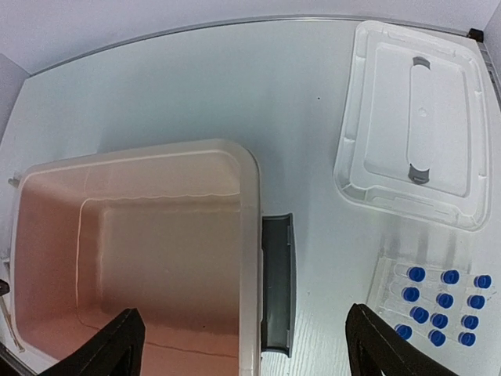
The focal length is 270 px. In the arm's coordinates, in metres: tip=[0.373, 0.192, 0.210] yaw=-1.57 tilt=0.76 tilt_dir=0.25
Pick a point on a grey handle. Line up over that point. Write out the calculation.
Grey handle: pixel (275, 282)
Going straight down, the gripper lands at: (270, 297)
Gap right in the picture ~ 0.003 m
Gap up in the picture ~ 0.010 m
Picture right, in the arm's axes = (cos(yaw), sin(yaw)) = (cos(-1.57), sin(-1.57)) = (0.001, -1.000)
Picture up, in the arm's axes = (-sin(yaw), cos(yaw)) = (1.000, 0.001)
Move = gap right * picture right + gap up * picture up = 0.003 * (0.001, -1.000) + 0.010 * (1.000, 0.001) = (0.010, -0.003) m
Target = tip + move = (0.373, 0.192) + (0.010, -0.003) = (0.383, 0.189) m
Distance to move = sqrt(0.010**2 + (-0.003)**2) = 0.010 m
Already lined up (within 0.02 m)? 0.010 < 0.02, so yes
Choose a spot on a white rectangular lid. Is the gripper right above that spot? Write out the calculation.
White rectangular lid: pixel (406, 117)
Going straight down, the gripper lands at: (270, 297)
Gap right in the picture ~ 0.175 m
Gap up in the picture ~ 0.192 m
Picture right, in the arm's axes = (cos(yaw), sin(yaw)) = (cos(-1.57), sin(-1.57)) = (0.001, -1.000)
Picture up, in the arm's axes = (-sin(yaw), cos(yaw)) = (1.000, 0.001)
Move = gap right * picture right + gap up * picture up = 0.175 * (0.001, -1.000) + 0.192 * (1.000, 0.001) = (0.192, -0.175) m
Target = tip + move = (0.373, 0.192) + (0.192, -0.175) = (0.565, 0.017) m
Distance to move = sqrt(0.192**2 + (-0.175)**2) = 0.260 m
Lined up (within 0.02 m)? 0.260 >= 0.02, so no
